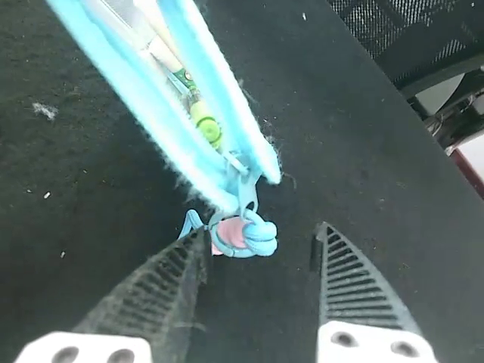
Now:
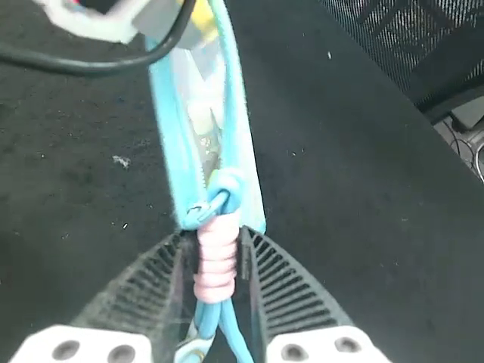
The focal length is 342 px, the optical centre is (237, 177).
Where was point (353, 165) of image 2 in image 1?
[330, 137]
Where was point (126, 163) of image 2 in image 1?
[52, 115]
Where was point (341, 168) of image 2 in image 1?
[317, 139]
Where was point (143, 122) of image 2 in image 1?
[78, 64]
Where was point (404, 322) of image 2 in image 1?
hidden
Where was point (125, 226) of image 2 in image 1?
[48, 197]
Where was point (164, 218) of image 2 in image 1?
[103, 189]
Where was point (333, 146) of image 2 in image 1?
[309, 114]
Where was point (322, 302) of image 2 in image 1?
on the gripper
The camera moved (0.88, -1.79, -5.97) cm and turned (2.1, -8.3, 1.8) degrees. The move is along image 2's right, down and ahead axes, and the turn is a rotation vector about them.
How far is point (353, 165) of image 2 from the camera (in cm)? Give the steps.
In image 1: (330, 137)
Lens distortion: small
Corrected for the turn = (330, 137) rotated by (-2.1, 8.3, -1.8) degrees = (384, 144)
Shift in x = 384 - 353 = 31 px
Pixels from centre = 384 - 237 = 147 px
Depth = (focal length * move right - pixels from centre * move ahead) / shift = (342 * 0.88 - 147 * (-5.97)) / 31 = (300.96 - (-877.59)) / 31 = 1178.55 / 31 = 38.0 cm
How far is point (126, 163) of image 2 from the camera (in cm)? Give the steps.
In image 1: (52, 115)
Lens distortion: small
Corrected for the turn = (52, 115) rotated by (-2.1, 8.3, -1.8) degrees = (111, 136)
Shift in y = 136 - 163 = -27 px
Pixels from centre = 136 - 177 = -41 px
Depth = (focal length * move down - pixels from centre * move ahead) / shift = (342 * (-1.79) - (-41) * (-5.97)) / (-27) = (-612.18 - 244.77) / (-27) = -856.95 / (-27) = 31.7 cm
